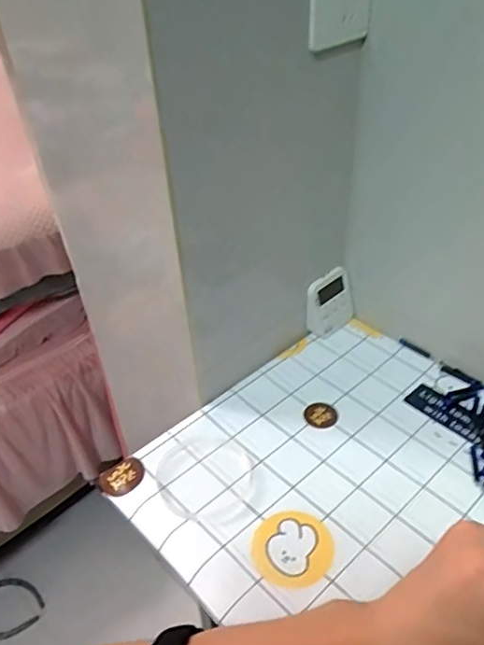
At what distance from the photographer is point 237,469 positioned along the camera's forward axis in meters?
0.589

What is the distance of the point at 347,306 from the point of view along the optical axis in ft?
2.553

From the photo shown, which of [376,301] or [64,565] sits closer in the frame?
[376,301]

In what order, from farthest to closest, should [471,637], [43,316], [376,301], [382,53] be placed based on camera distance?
[43,316] > [376,301] > [382,53] > [471,637]

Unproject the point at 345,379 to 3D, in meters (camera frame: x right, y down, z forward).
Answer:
(0.132, 0.073, 0.697)

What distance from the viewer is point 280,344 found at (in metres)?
0.761

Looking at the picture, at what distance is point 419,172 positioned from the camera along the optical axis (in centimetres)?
68.8

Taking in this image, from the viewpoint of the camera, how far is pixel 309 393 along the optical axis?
677mm

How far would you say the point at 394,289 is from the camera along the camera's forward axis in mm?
756

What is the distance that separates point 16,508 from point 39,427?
19.4 cm

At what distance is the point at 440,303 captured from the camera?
2.399ft

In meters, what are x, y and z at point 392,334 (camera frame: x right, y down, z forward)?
(0.213, 0.018, 0.770)

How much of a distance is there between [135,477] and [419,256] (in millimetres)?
455

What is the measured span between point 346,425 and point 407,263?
244mm

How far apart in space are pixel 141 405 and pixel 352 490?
75.8 centimetres

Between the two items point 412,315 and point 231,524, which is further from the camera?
point 412,315

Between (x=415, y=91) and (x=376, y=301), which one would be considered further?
(x=376, y=301)

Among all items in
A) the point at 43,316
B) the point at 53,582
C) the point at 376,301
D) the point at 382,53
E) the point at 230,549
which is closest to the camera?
the point at 230,549

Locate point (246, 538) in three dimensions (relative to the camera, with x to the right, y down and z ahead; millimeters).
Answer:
(4, 213, 529)

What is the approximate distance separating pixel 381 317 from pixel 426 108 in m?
0.271

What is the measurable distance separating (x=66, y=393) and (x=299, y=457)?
2.174 ft

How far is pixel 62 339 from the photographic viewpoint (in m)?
1.166

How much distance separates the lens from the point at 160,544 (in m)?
0.534
